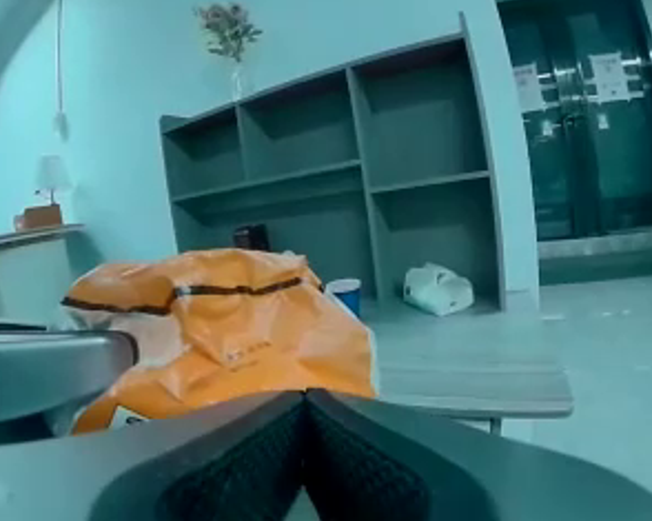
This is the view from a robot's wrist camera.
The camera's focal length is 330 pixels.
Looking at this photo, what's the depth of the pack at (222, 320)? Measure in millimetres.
144

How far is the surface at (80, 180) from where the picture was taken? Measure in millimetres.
1400

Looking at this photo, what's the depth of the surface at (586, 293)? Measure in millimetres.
2437

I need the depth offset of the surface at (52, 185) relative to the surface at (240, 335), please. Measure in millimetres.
1176

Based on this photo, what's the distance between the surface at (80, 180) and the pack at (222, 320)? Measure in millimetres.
1766

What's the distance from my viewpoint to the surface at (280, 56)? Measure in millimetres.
847

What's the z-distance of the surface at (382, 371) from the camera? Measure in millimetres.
512

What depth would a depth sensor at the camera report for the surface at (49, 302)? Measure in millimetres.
1103

